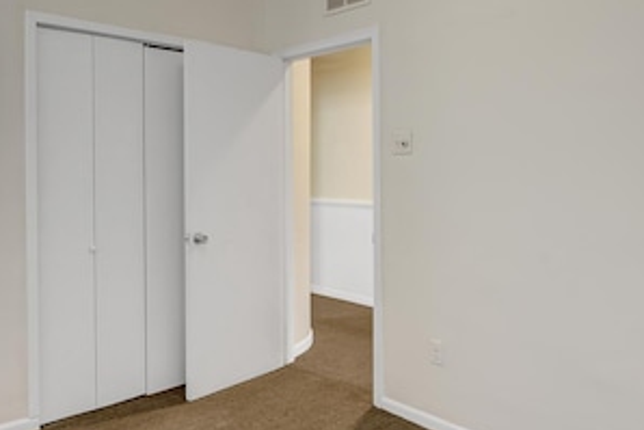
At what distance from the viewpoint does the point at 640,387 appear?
93.4 inches

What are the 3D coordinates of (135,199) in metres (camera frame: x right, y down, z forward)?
(-1.11, -0.10, 3.08)

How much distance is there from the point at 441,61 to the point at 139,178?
1798mm

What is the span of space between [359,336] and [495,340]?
1.86 metres

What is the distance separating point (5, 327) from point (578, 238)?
8.75 ft

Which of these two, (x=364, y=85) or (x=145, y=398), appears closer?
(x=145, y=398)

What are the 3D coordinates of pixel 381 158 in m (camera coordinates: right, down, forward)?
(0.31, -0.33, 3.10)

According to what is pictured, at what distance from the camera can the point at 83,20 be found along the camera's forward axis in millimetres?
2701

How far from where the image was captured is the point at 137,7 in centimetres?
293

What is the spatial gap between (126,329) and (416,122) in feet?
6.58

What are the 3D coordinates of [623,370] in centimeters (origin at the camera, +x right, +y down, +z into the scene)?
(117, 60, 241)

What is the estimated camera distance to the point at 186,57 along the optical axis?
120 inches

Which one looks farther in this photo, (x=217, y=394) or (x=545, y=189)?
(x=217, y=394)

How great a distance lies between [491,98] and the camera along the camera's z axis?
2672mm

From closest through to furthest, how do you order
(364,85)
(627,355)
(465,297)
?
1. (627,355)
2. (465,297)
3. (364,85)

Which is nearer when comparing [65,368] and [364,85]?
[65,368]

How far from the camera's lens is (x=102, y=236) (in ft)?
9.67

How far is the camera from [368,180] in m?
5.50

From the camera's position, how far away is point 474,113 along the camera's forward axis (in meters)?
2.73

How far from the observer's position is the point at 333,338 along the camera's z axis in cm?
442

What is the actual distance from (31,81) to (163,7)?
36.6 inches

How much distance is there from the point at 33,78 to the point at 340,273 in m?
3.83

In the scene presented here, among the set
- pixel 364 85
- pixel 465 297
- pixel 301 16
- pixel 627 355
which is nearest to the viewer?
pixel 627 355
